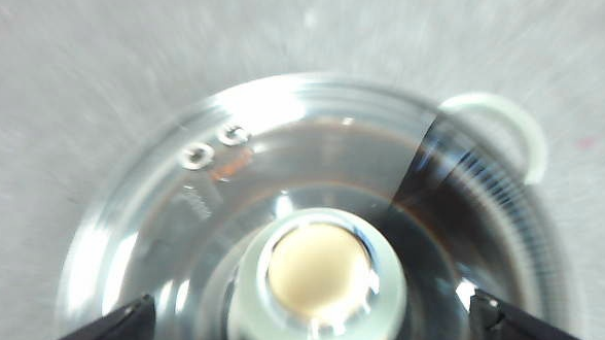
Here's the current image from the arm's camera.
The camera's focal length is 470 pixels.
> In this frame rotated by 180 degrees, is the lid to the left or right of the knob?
right
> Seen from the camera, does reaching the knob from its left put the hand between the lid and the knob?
yes
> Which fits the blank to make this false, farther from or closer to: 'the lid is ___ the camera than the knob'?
closer to
